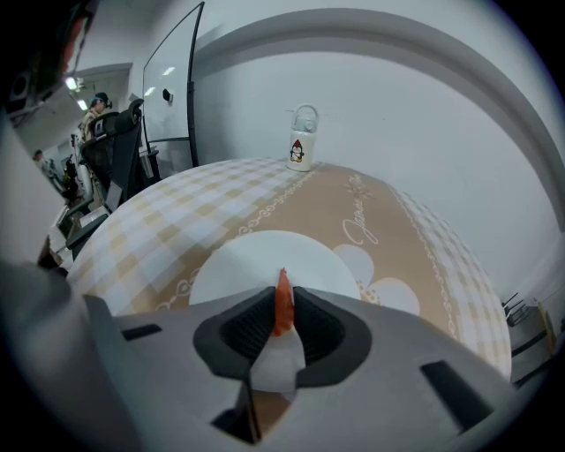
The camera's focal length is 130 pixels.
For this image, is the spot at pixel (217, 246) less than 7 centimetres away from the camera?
No.
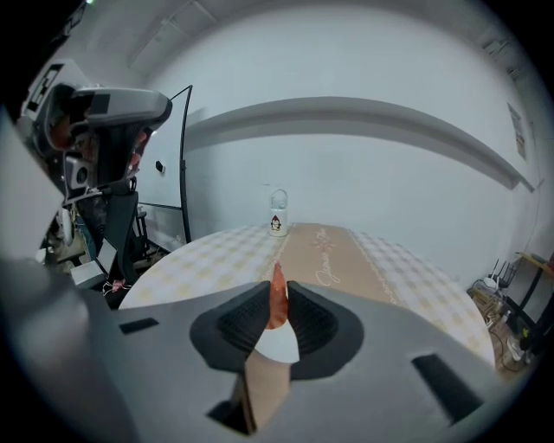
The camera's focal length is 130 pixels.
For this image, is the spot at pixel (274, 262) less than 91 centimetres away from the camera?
Yes.
